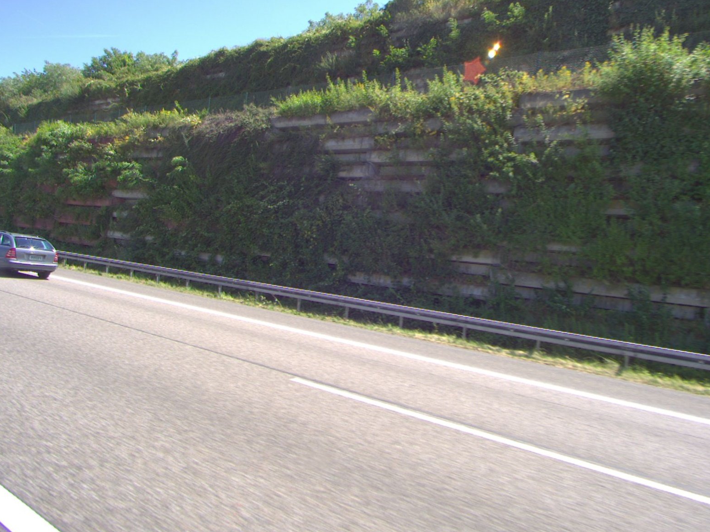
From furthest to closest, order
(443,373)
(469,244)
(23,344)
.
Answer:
(469,244), (443,373), (23,344)

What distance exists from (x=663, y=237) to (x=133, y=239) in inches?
984

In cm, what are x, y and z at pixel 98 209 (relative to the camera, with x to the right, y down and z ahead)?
(-1700, -360, 3004)

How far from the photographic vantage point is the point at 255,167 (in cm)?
2209

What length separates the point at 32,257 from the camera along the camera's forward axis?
1419 cm

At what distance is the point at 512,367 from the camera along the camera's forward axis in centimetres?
978

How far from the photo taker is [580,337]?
10848 mm

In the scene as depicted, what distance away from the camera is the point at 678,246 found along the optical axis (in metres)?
12.5

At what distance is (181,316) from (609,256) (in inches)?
479

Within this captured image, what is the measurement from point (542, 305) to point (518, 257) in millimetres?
1891

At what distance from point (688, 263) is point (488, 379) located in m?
8.54

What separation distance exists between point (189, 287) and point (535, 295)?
13.6m

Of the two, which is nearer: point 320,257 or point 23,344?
point 23,344

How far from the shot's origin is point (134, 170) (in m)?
26.0

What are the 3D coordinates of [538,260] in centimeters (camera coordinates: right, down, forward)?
(592, -15, 1455)

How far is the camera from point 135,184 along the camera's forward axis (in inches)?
1027

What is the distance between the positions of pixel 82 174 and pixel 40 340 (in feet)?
88.7

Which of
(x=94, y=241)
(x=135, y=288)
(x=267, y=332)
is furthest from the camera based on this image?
(x=94, y=241)

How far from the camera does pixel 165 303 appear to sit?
13.9 m

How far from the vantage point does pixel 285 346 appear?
348 inches

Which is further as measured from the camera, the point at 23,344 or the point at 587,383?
the point at 587,383

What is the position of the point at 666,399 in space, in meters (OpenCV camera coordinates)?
(5.87, 2.41, 8.39)
